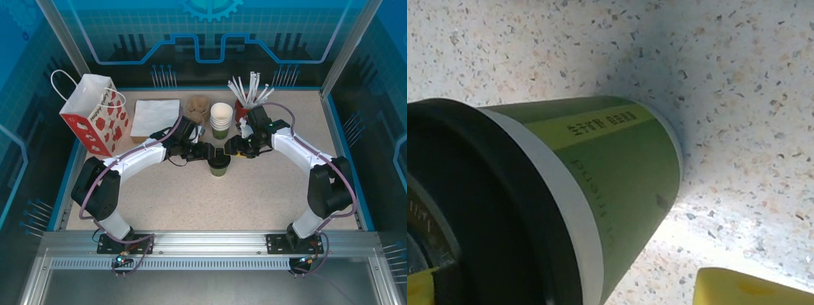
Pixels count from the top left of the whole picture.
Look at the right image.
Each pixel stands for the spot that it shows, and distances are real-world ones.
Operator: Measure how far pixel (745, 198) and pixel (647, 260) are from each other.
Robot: ~61 millimeters.
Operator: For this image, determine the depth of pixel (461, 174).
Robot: ~97 millimeters.
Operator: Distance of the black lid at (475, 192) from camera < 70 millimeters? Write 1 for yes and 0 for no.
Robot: 0
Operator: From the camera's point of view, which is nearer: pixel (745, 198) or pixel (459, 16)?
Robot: Pixel (745, 198).
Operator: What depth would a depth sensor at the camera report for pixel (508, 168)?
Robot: ~96 millimeters.
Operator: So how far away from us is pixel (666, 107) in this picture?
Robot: ~197 millimeters.
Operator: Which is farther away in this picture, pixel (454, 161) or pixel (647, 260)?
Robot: Pixel (647, 260).
